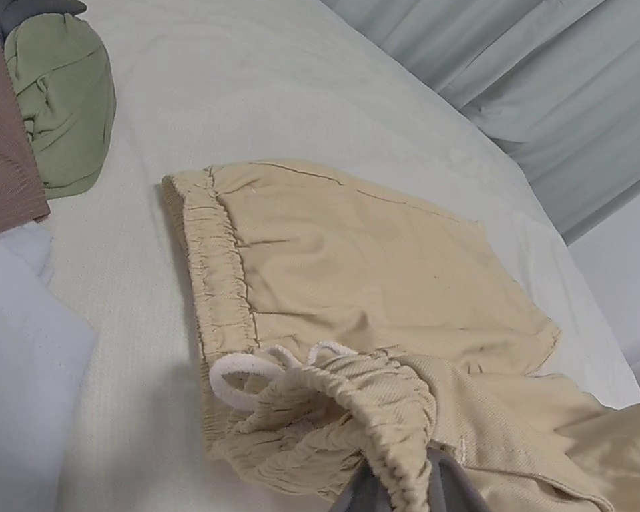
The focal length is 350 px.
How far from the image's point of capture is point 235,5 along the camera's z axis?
496 mm

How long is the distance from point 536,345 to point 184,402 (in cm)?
38.6

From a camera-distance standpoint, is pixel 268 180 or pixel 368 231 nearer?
pixel 268 180

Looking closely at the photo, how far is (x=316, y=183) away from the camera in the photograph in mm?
309

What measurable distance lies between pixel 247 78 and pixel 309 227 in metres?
0.245

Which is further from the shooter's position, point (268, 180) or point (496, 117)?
point (496, 117)

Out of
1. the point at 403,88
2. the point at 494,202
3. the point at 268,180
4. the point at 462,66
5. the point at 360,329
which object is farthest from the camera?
the point at 462,66

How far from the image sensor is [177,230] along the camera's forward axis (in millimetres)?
217

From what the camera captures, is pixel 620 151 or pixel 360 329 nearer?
pixel 360 329

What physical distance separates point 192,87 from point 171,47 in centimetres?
6.7

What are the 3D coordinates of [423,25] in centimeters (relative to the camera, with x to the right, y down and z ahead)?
(31.2, -78.9, 101.7)

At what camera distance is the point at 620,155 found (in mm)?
1336

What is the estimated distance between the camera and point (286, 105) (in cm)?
39.1

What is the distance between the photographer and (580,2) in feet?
2.668

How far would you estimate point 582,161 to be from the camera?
1.401 meters

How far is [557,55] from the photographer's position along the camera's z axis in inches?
39.38

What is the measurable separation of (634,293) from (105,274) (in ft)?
7.570

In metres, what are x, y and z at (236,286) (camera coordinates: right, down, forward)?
(-0.046, 0.016, 0.193)

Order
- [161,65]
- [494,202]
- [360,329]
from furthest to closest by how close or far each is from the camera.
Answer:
1. [494,202]
2. [161,65]
3. [360,329]

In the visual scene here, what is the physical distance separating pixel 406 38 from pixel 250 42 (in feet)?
2.785

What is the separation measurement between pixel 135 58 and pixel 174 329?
0.834ft

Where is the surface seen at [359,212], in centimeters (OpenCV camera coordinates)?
(3.6, -4.1, 32.4)

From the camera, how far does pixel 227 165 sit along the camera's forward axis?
9.44 inches
